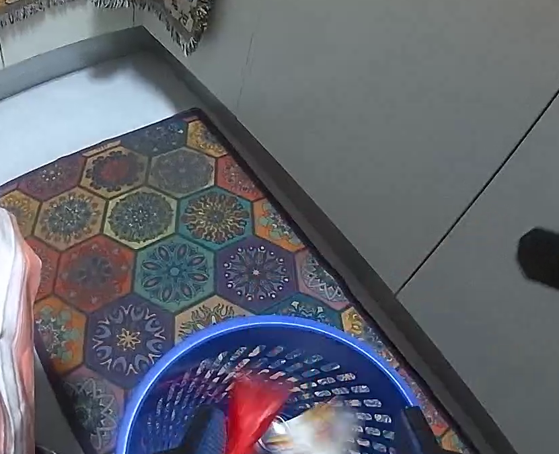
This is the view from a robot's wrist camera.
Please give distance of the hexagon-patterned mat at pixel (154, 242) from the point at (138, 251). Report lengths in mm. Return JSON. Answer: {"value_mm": 30}
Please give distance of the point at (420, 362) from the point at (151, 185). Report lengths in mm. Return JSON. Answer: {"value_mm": 555}
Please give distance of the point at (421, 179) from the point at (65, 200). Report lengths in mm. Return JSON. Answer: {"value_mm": 596}
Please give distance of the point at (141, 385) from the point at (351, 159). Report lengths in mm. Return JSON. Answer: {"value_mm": 377}
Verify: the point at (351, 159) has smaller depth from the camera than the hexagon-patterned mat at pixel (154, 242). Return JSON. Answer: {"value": true}
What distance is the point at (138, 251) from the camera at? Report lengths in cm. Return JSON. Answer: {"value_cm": 64.1}
